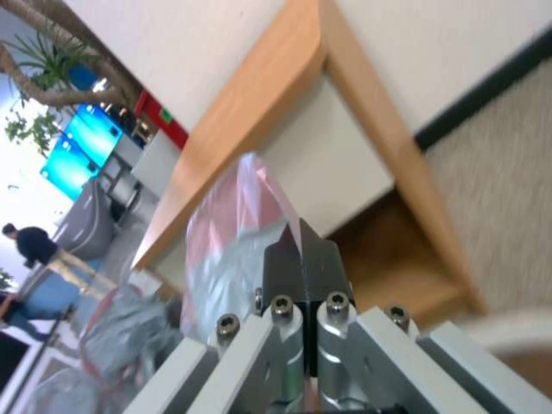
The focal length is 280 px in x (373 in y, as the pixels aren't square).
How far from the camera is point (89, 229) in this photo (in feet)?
14.369

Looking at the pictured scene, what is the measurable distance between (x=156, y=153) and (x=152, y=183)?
0.100m

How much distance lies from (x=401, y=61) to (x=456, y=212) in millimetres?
280

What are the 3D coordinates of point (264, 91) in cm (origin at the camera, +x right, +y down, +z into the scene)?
(-1.6, -10.8, 34.8)

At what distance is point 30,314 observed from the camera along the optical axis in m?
3.775

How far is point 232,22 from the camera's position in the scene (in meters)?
0.603

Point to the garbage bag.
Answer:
[230,253]

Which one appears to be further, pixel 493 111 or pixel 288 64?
pixel 493 111

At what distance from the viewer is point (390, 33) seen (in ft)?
2.002

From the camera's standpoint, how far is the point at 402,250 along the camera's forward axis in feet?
1.819

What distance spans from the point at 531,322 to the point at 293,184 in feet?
1.296

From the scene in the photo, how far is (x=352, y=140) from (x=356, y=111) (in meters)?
0.029

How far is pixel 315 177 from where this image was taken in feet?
1.202

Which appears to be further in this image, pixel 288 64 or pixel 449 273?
pixel 449 273

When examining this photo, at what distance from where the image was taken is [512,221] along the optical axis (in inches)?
19.80

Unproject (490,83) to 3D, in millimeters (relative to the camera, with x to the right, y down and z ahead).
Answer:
(500, -221, 655)

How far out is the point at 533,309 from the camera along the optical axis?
0.425 m

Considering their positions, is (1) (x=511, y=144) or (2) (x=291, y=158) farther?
(1) (x=511, y=144)
